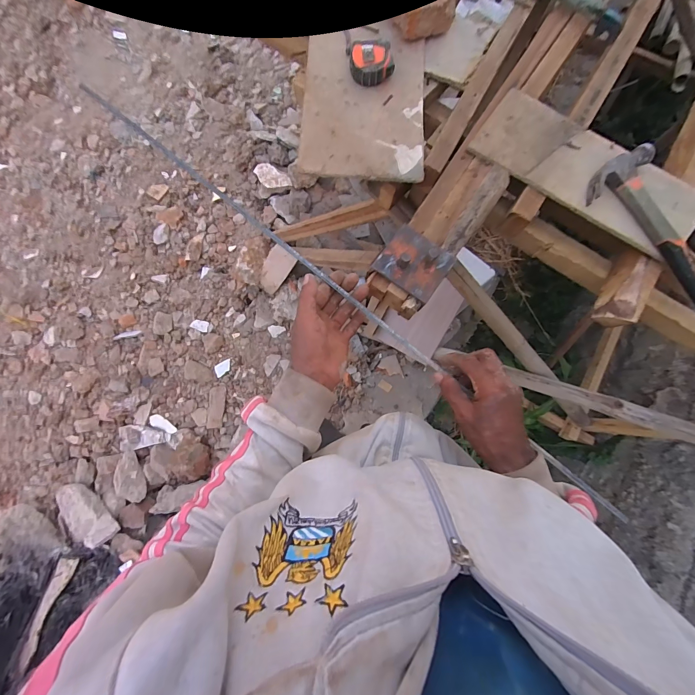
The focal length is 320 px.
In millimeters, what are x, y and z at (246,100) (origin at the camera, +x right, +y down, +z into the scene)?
(-545, -1325, 1722)

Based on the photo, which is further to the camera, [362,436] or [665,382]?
[665,382]

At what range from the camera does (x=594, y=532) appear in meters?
0.249

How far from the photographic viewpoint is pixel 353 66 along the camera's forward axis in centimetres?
53.3

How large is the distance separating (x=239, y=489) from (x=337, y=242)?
1.351 metres

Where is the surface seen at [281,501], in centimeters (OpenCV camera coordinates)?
(-4.6, 10.7, 22.3)

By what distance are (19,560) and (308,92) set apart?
1.823 m

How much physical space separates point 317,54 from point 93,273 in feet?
4.959

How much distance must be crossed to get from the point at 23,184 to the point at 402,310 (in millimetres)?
2245

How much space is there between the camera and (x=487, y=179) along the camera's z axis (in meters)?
0.508

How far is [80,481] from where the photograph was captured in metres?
1.289

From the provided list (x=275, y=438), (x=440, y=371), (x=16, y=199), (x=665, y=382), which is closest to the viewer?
(x=275, y=438)

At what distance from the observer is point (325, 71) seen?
0.545m

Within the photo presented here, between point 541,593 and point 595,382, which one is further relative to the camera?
point 595,382

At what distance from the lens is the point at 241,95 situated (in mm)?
1733

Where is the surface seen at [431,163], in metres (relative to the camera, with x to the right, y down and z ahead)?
(0.139, -0.305, 0.532)

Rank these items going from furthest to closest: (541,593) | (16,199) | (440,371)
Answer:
(16,199) → (440,371) → (541,593)

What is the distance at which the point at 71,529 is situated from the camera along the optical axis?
1.245m

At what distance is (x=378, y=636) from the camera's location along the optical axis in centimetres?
11.8

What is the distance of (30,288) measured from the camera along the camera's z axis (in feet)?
4.963

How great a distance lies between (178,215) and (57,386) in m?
0.951

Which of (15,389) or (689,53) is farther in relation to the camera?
(689,53)

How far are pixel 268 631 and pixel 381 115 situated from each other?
654mm
